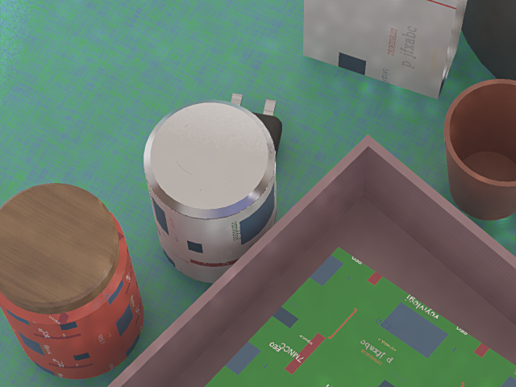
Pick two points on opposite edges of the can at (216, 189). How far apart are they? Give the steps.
Physical span: about 7.3 cm
Opposite edges: (151, 203), (275, 177)
Span in pixels = sqrt((275 - 151)^2 + (203 - 177)^2) = 127 px
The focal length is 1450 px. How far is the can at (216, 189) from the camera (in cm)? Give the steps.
Depth = focal length * physical span / span in pixels = 1450 * 7.3 / 127 = 83.3 cm
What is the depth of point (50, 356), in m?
0.830
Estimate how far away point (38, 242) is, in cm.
77.1
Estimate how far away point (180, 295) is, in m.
0.893
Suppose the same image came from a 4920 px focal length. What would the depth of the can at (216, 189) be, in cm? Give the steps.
Depth = focal length * physical span / span in pixels = 4920 * 7.3 / 127 = 282.8 cm
